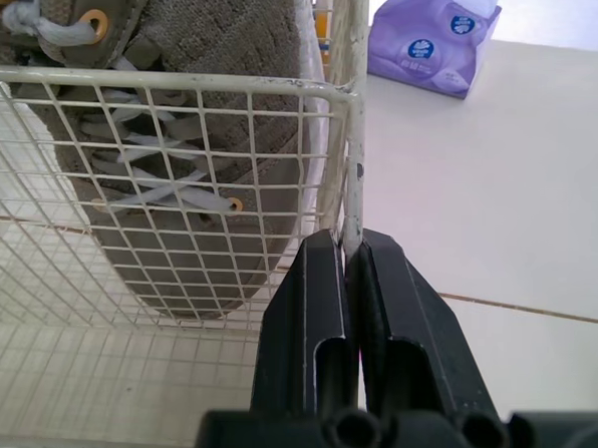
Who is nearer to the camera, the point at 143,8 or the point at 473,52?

point at 143,8

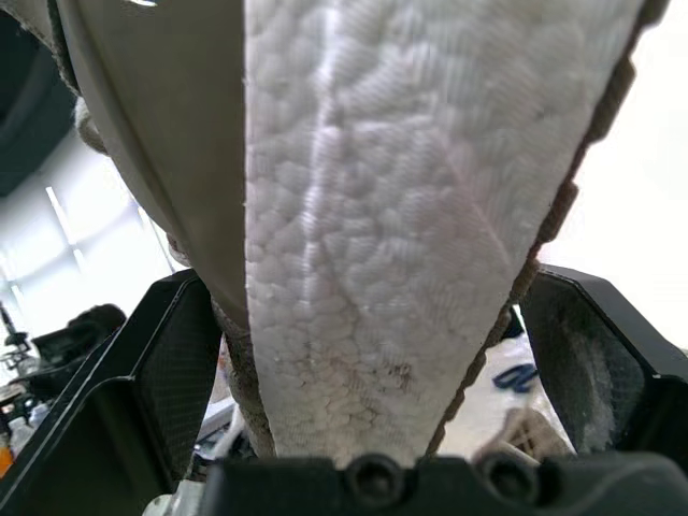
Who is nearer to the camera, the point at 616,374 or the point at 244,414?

point at 616,374

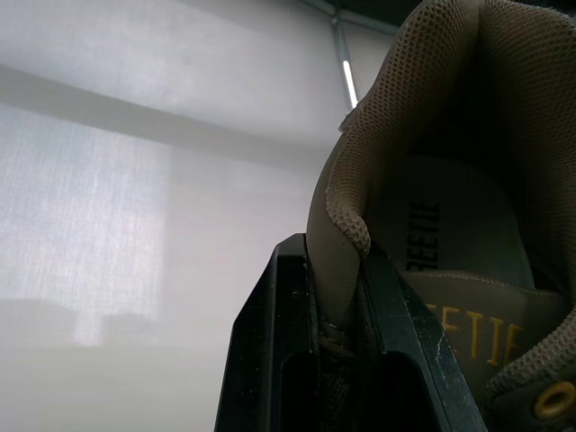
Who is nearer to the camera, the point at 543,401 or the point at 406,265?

point at 543,401

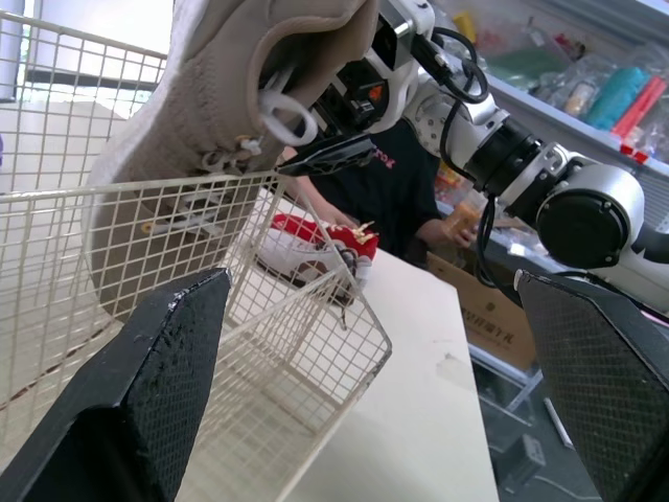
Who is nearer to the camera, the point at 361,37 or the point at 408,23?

point at 361,37

